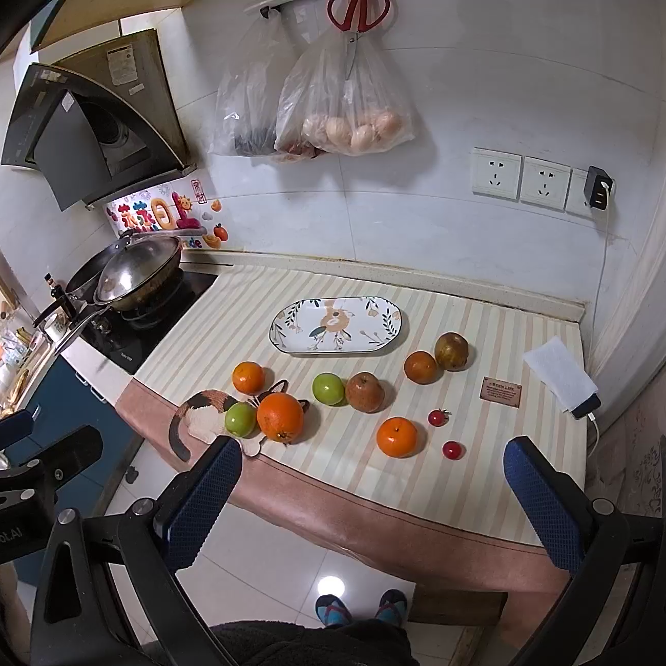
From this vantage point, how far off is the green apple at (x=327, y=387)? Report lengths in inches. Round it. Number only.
20

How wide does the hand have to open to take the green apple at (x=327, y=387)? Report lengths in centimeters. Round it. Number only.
6

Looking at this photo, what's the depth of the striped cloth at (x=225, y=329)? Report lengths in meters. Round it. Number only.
0.71

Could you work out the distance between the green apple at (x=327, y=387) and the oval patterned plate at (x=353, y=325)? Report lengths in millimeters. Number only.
184

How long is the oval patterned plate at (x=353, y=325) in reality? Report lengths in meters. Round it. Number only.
0.28

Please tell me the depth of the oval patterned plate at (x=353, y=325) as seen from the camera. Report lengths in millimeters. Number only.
660

